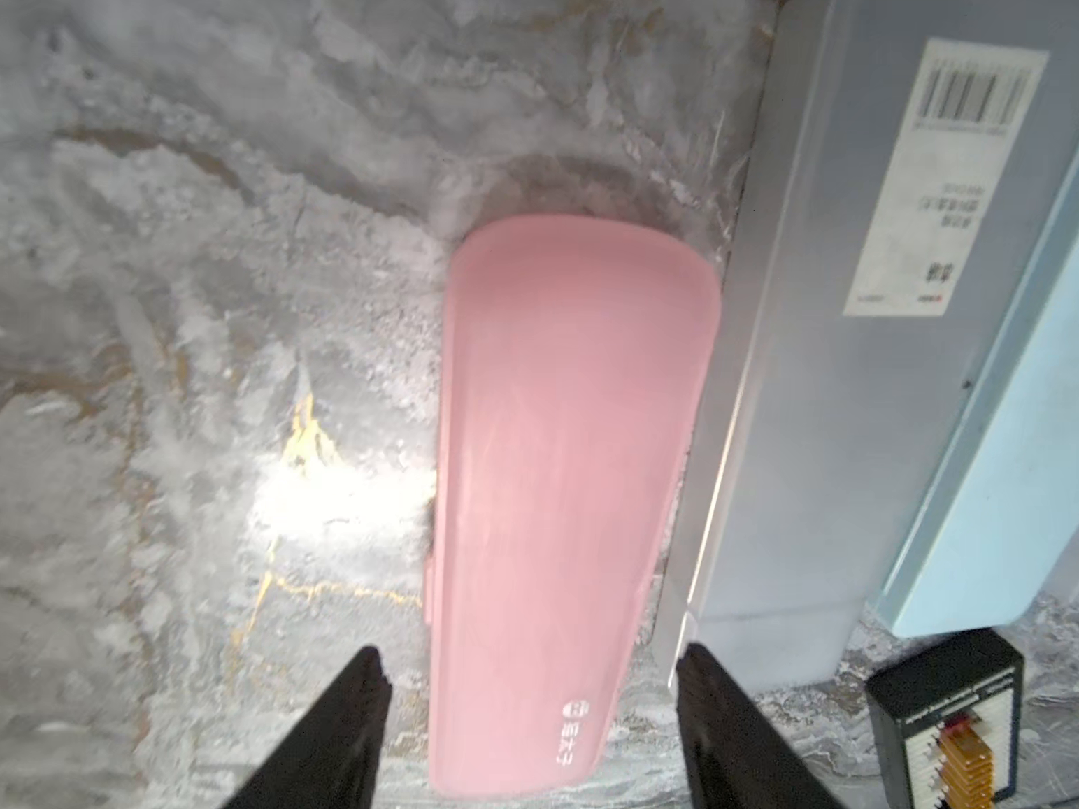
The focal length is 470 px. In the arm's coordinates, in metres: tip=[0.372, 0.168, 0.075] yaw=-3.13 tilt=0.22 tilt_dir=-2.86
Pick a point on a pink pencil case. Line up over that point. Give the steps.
Pink pencil case: at (567, 469)
Going straight down, the gripper lands at: (507, 528)
Offset right in the picture ≈ 0.017 m
Offset up in the picture ≈ 0.017 m
Picture right, in the arm's axes = (cos(yaw), sin(yaw)) = (cos(-3.13), sin(-3.13)) = (-1.000, -0.012)
Picture up, in the arm's axes = (-sin(yaw), cos(yaw)) = (0.012, -1.000)
Move = offset right * picture right + offset up * picture up = 0.017 * (-1.000, -0.012) + 0.017 * (0.012, -1.000) = (-0.017, -0.017) m
Target = tip + move = (0.372, 0.168) + (-0.017, -0.017) = (0.355, 0.151) m
Distance to move = sqrt((-0.017)^2 + (-0.017)^2) = 0.024 m
Already lined up (within 0.02 m)? 0.024 >= 0.02, so no
